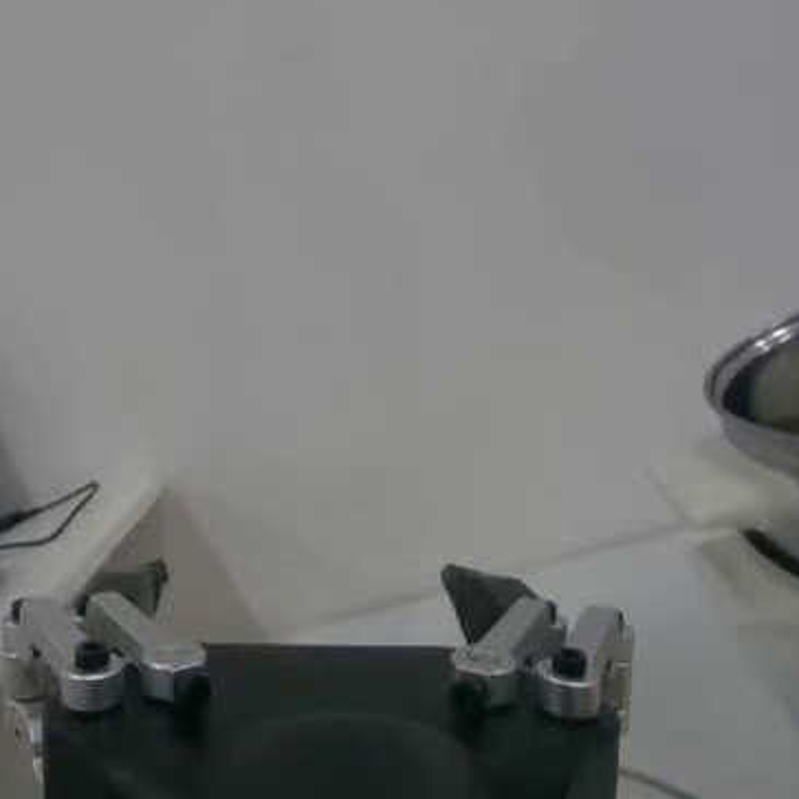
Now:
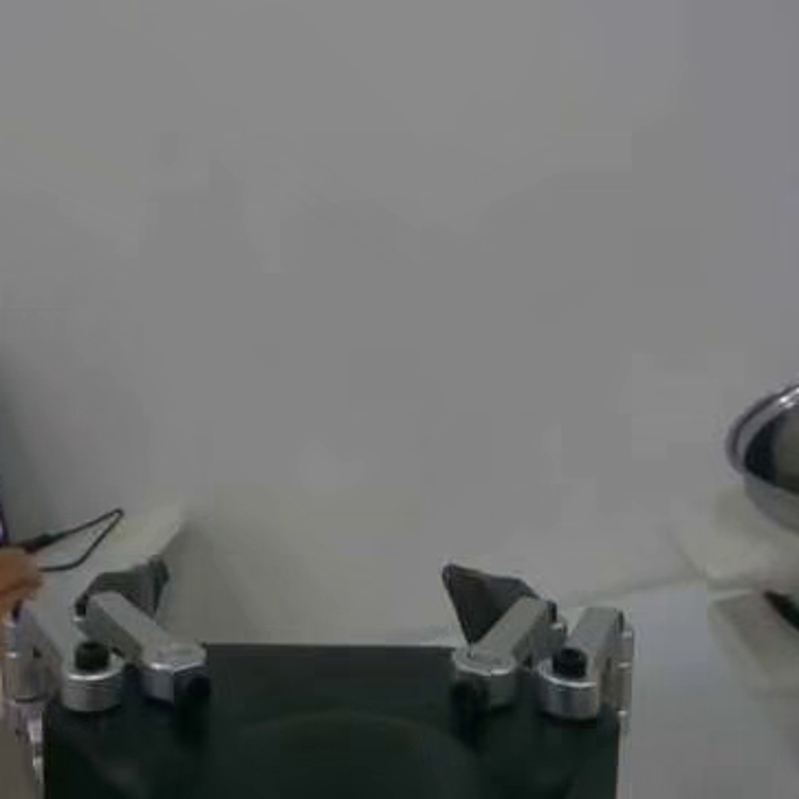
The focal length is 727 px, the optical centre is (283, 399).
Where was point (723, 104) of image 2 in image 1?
[692, 52]
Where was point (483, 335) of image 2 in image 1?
[456, 293]
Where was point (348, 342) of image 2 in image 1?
[321, 304]
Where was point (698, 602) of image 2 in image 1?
[681, 546]
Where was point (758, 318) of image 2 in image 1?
[728, 268]
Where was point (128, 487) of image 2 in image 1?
[99, 458]
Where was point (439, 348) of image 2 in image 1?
[413, 308]
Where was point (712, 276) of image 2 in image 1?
[683, 227]
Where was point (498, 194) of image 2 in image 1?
[469, 149]
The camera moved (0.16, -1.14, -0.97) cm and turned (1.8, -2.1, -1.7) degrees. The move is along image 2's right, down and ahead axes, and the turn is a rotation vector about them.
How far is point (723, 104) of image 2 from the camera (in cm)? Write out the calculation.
Match in image 1: (692, 52)
Lens distortion: small
With the camera's turn undone = (692, 52) rotated by (-1.8, 2.1, 1.7) degrees = (732, 85)
Disparity in y = 85 - 104 = -19 px
Pixels from centre = 85 - 399 = -314 px
Depth = (focal length * move down - pixels from centre * move ahead) / disparity = (727 * (-1.14) - (-314) * (-0.97)) / (-19) = (-828.78 - 304.58) / (-19) = -1133.36 / (-19) = 59.7 cm
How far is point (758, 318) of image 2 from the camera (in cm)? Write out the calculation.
Match in image 1: (728, 268)
Lens distortion: small
With the camera's turn undone = (728, 268) rotated by (-1.8, 2.1, 1.7) degrees = (767, 303)
Disparity in y = 303 - 318 = -15 px
Pixels from centre = 303 - 399 = -96 px
Depth = (focal length * move down - pixels from centre * move ahead) / disparity = (727 * (-1.14) - (-96) * (-0.97)) / (-15) = (-828.78 - 93.12) / (-15) = -921.9 / (-15) = 61.5 cm
